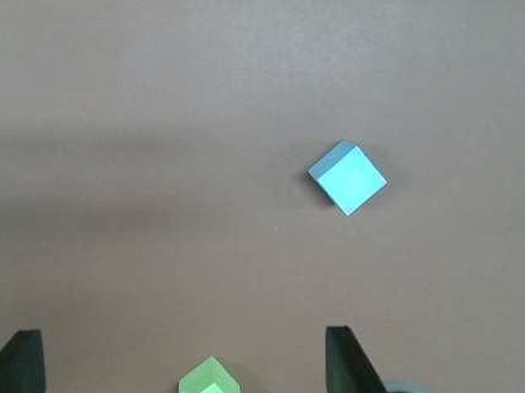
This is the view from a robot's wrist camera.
Input: How far is the light blue block at <345, 172> laterally from where the fingertips are? Tell me briefly.
Output: Maybe 16.2 centimetres to the right.
Input: please estimate depth for the light blue block at <345, 172>
Tell me briefly.
Output: Maybe 55.5 centimetres.
